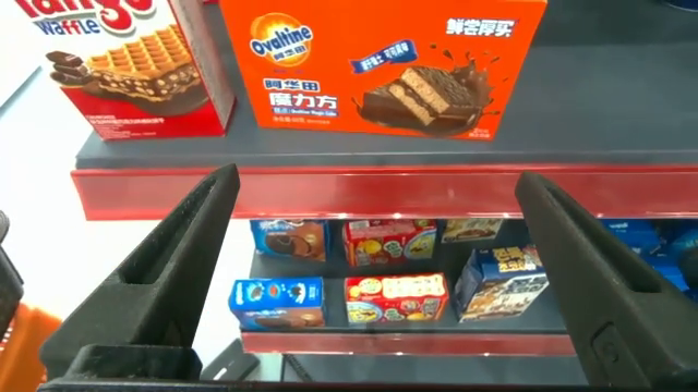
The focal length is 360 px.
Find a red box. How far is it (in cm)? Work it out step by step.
Location: (406, 297)
Opposite edges: (346, 301), (447, 296)
Size in the image = √((447 − 346)² + (301 − 296)²) = 101 px
Real size ≈ 14.6 cm
Distance from the camera = focal length × real size / size in the image = 360 × 14.6 / 101 = 52.0 cm
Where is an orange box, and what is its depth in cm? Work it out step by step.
Location: (388, 66)
Opposite edges: (241, 70), (518, 70)
Size in the image = 518 − 241 = 277 px
Real size ≈ 16.8 cm
Distance from the camera = focal length × real size / size in the image = 360 × 16.8 / 277 = 21.8 cm
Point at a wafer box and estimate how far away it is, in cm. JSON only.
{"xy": [132, 64], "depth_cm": 21.7}
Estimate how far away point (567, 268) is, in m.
0.094
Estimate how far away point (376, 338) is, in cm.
56.0
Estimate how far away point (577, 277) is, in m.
0.090
